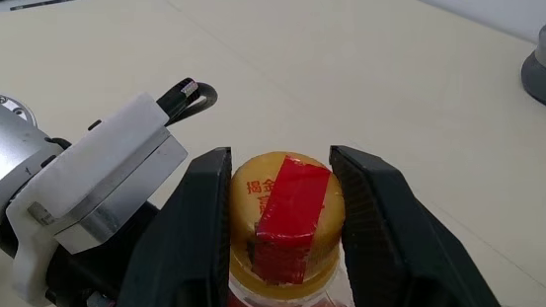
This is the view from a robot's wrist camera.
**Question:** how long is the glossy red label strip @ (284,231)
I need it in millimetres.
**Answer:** 26 mm

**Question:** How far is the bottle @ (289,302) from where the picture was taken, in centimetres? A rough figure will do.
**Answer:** 9 cm

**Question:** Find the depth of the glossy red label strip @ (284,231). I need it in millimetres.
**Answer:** 76 mm

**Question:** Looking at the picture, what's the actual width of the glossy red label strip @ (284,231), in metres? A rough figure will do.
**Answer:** 0.01 m

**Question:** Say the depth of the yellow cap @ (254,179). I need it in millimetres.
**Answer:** 86 mm

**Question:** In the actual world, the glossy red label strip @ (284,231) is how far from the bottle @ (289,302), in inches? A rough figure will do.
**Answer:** 1 in

